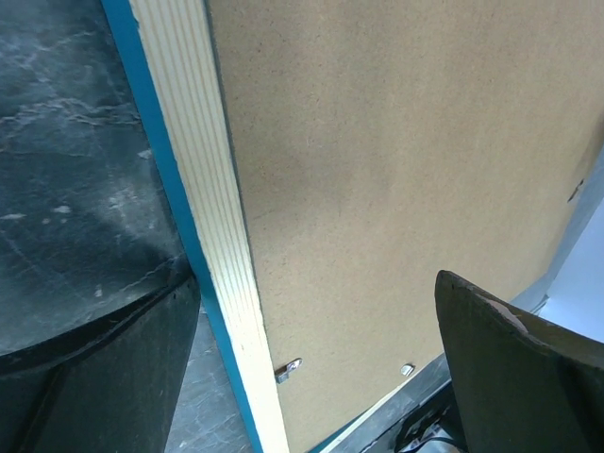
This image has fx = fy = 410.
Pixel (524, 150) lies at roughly 25.5 centimetres from the camera.
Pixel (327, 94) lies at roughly 13.5 centimetres from the camera.
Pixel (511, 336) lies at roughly 8.6 centimetres from the camera.
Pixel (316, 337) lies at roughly 21.8 centimetres from the camera.
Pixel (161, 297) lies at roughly 11.6 centimetres from the camera.
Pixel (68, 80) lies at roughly 9.6 centimetres from the camera.
